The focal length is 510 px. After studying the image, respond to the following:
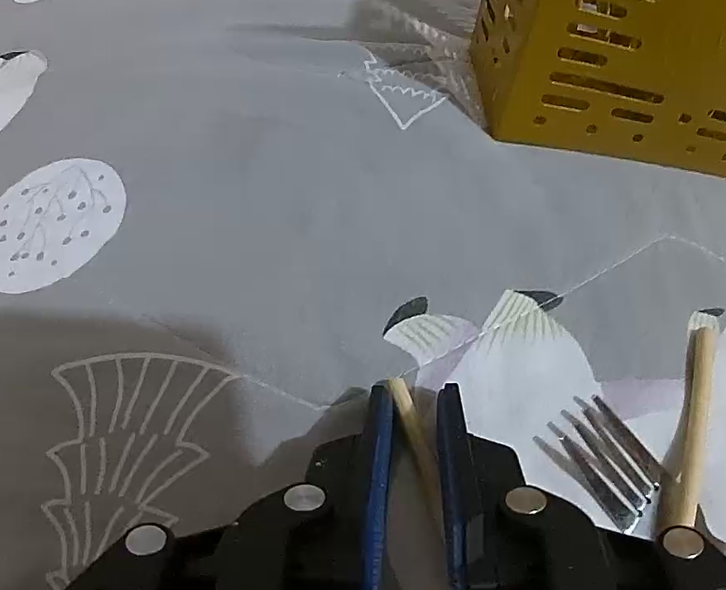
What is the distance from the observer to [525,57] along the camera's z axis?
0.503ft

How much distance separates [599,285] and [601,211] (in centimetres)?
3.4

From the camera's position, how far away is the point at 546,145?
0.600 ft

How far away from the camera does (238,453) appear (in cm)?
11.5

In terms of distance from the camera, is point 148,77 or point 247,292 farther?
point 148,77

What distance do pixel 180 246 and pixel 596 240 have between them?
13.3cm

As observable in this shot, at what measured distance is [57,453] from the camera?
0.108 meters

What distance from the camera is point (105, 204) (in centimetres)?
15.1

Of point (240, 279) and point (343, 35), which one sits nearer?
point (240, 279)

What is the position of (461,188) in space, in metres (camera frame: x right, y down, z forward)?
(0.032, -0.036, 0.165)

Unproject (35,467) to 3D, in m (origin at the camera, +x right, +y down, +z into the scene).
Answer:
(-0.084, 0.044, 0.105)

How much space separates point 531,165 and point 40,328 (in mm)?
171

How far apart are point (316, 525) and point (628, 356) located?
105 millimetres

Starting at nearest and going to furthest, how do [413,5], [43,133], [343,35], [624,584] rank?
1. [624,584]
2. [43,133]
3. [343,35]
4. [413,5]

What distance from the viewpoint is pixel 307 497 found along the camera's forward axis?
0.079 m

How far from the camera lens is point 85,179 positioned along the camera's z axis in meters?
0.156

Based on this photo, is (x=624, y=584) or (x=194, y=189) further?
(x=194, y=189)

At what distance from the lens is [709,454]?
11.7 centimetres

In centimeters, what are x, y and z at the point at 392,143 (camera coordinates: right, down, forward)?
(1.0, -5.3, 17.4)

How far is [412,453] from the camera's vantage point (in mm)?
118

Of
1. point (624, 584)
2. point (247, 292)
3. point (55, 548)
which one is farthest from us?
point (247, 292)

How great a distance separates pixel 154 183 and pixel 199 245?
0.106 feet

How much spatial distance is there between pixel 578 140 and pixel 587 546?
0.161 m
